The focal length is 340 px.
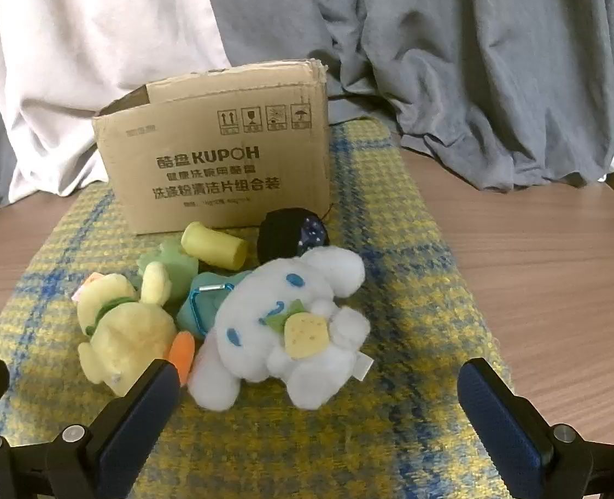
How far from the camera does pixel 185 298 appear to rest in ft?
0.907

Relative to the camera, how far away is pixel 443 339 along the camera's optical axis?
0.759ft

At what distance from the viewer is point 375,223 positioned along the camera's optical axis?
34.3 centimetres

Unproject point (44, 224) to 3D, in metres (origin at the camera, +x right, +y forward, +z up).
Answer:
(-0.419, 0.417, 0.044)

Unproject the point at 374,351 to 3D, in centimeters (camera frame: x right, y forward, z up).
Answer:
(4.8, 23.0, -7.3)

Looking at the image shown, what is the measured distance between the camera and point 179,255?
0.279 m

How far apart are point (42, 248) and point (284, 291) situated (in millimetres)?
399

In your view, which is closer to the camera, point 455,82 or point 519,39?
point 519,39

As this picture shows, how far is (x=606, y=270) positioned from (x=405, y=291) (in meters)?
0.265

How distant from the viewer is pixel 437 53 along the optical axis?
1.457 ft

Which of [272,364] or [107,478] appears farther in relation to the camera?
[272,364]

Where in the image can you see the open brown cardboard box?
(213, 150)

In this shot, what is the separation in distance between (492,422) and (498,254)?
279mm

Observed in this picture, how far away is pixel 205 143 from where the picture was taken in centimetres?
28.3

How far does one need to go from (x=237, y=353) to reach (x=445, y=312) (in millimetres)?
167

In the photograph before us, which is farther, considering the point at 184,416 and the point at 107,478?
the point at 184,416

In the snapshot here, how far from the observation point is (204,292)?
0.252 meters

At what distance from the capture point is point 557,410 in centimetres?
17.7
